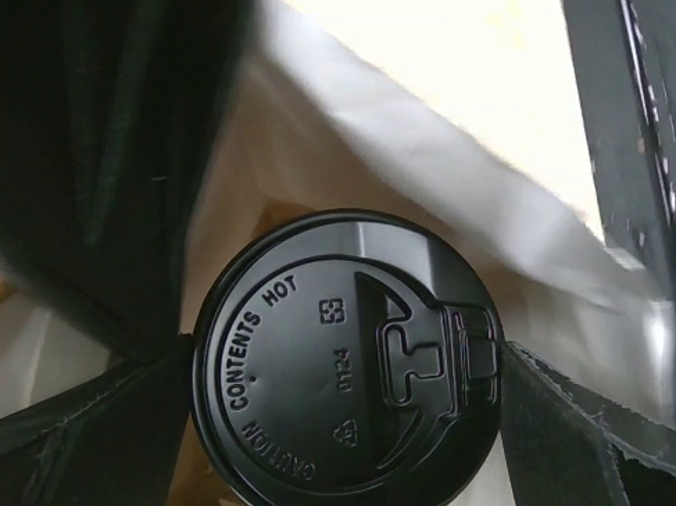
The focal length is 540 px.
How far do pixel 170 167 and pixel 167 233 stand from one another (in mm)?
14

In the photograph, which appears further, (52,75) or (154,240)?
(154,240)

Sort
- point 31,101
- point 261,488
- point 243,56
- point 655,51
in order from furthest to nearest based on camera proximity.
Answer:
point 655,51, point 261,488, point 243,56, point 31,101

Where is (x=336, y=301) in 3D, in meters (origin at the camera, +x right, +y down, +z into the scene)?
(0.000, 0.013, 0.142)

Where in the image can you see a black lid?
(324,343)

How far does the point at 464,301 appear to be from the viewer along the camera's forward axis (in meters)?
0.142

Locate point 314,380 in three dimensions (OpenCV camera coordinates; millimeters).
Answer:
(-6, 33, 138)

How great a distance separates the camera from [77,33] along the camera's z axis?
8.2cm

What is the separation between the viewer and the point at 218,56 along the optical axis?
0.099m

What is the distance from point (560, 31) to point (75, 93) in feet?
1.186

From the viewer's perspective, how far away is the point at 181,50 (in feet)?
0.319

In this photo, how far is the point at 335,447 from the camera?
13.6 cm

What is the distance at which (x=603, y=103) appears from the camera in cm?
34.6

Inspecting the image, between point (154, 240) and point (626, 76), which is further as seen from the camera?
point (626, 76)

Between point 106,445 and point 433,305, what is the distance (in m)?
0.083

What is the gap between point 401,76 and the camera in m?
0.401

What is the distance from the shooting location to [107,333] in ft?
0.350

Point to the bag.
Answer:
[475,232]
